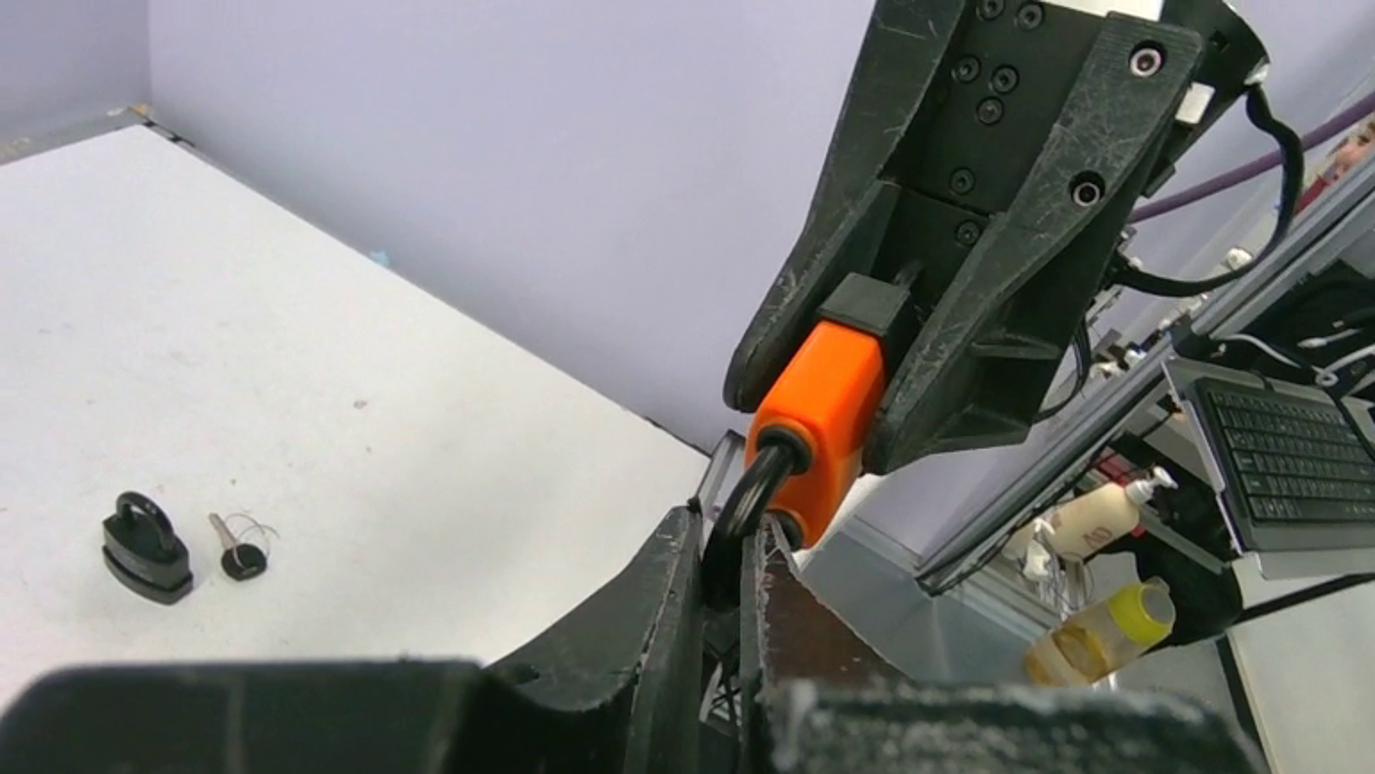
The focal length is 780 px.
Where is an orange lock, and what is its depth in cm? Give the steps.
Pixel: (818, 406)
Endpoints: (766, 398), (861, 455)
Apparent size = √((861 - 766)² + (455 - 398)²) = 111 px
Real size ≈ 2.1 cm
Distance = focal length × real size / apparent size = 780 × 2.1 / 111 = 14.8 cm
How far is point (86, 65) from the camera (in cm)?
75.7
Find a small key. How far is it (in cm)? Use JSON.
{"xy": [244, 562], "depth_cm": 56.2}
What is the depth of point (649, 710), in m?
0.068
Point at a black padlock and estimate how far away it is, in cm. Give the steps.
Pixel: (143, 549)
Endpoints: (116, 506), (172, 601)
Apparent size = √((172 - 116)² + (601 - 506)²) = 110 px
Real size ≈ 7.4 cm
Distance = focal length × real size / apparent size = 780 × 7.4 / 110 = 52.5 cm
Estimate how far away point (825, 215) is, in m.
0.172
